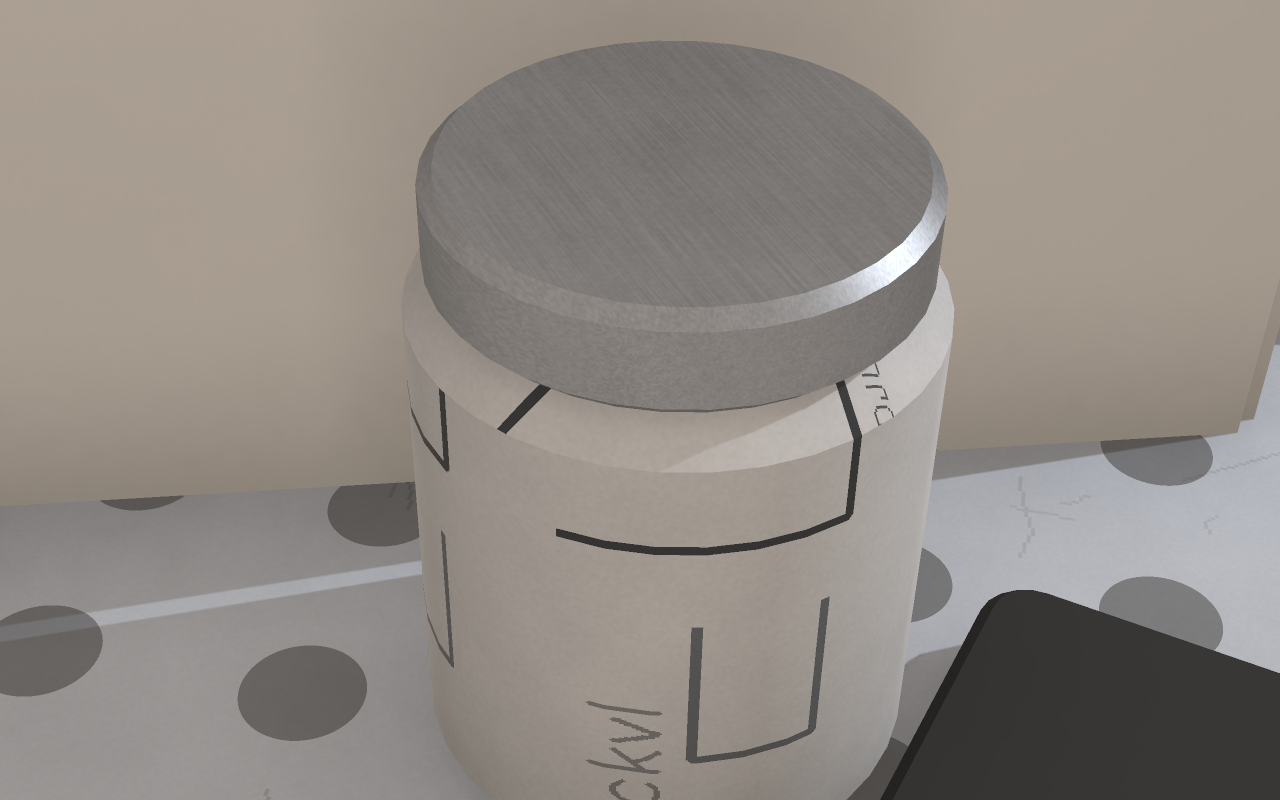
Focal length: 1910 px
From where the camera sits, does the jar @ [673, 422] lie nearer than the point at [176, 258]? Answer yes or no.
Yes
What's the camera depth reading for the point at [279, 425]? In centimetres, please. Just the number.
32.3
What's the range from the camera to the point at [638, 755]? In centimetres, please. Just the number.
25.1
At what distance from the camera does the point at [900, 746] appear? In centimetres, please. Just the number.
28.9
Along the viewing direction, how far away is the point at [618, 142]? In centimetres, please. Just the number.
23.8
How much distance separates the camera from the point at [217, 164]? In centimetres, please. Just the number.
29.1
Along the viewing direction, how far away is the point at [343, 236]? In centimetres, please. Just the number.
30.1
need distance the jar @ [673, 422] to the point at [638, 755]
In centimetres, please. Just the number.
5.4
